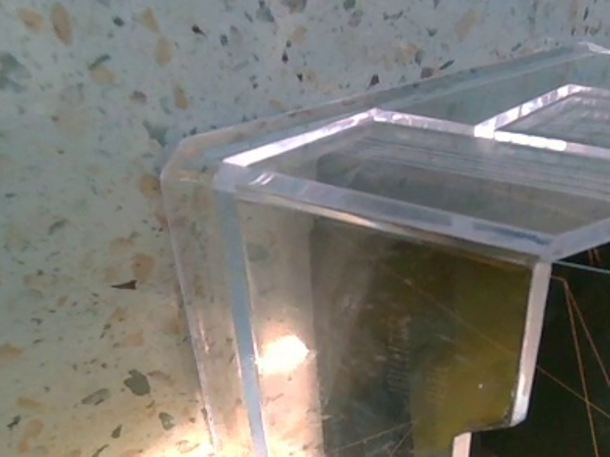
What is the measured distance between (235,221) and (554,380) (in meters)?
0.05

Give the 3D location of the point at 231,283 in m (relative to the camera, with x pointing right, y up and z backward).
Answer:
(-0.010, -0.008, -0.085)

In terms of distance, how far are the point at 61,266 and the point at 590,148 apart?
2.76 inches

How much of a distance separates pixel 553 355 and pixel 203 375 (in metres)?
0.05

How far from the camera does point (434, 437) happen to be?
0.241 feet

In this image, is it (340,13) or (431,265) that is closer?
(431,265)

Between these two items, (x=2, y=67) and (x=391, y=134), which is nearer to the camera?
(x=2, y=67)

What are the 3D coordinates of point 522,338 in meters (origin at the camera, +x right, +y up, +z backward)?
(0.022, -0.011, -0.058)

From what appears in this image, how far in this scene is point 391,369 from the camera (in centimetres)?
7.3

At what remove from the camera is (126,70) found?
74 millimetres

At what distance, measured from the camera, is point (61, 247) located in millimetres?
76

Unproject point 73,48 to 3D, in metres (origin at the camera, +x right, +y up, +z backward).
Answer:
(-0.025, 0.019, -0.070)

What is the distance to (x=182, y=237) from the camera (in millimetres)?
85

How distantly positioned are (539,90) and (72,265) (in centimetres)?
7.7

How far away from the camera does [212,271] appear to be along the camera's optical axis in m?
0.09

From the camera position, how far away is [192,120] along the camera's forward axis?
81 mm

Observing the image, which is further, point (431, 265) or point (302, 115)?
point (302, 115)

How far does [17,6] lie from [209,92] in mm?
23

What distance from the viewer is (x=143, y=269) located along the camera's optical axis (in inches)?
3.30

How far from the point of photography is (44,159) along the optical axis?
0.236 feet

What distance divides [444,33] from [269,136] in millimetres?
37
